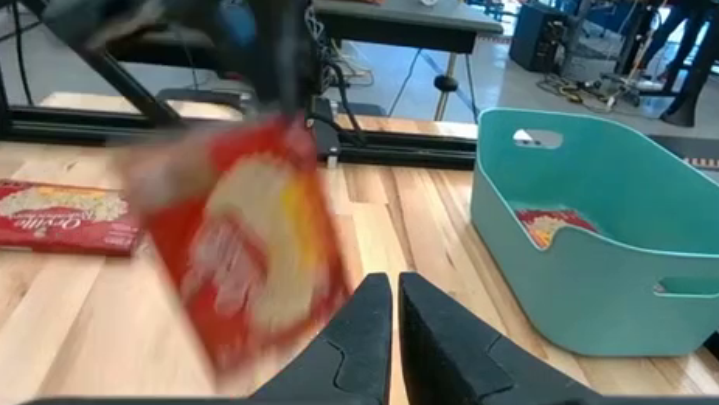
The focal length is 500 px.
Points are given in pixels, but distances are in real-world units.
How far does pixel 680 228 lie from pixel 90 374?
521 mm

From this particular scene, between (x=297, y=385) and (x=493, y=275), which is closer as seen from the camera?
(x=297, y=385)

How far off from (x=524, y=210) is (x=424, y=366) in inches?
21.94

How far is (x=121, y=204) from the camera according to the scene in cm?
49.1

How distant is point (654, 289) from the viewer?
1.197 feet

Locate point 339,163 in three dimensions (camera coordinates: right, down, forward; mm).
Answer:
(-27, -51, 662)

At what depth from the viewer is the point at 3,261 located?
1.362 ft

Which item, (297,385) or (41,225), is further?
(41,225)

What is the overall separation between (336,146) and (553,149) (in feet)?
0.868

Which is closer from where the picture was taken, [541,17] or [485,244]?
[485,244]

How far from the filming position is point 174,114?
0.636 metres

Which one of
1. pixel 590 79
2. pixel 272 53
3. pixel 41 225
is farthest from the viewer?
pixel 590 79

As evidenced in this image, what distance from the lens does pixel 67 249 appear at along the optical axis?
43.3cm

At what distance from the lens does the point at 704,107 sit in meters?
4.375

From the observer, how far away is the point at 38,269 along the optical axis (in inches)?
16.28

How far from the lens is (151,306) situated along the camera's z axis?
39.5 cm

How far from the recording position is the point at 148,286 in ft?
1.364

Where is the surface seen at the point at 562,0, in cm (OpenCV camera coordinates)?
(194.0, -192.9, 481.5)

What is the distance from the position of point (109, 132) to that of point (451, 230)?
0.436 meters

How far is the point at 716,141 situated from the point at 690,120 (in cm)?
32.9

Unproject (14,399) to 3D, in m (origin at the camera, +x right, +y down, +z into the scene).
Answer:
(-0.217, 0.124, 0.309)

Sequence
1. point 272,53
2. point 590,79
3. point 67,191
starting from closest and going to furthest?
point 272,53 < point 67,191 < point 590,79

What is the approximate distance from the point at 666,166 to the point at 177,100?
2.135ft
